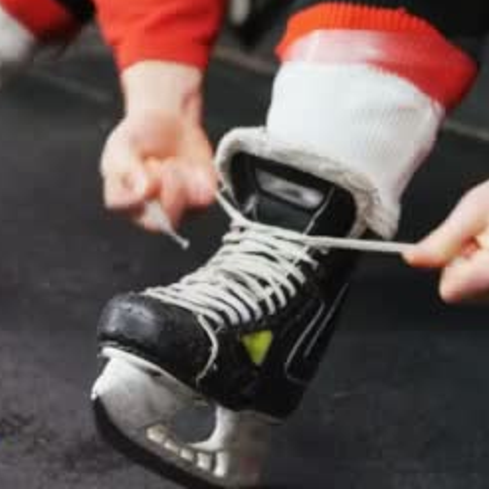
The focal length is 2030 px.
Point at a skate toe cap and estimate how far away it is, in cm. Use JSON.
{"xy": [155, 333], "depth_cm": 145.0}
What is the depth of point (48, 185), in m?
2.330
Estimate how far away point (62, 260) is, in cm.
209.4
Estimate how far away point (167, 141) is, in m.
1.621
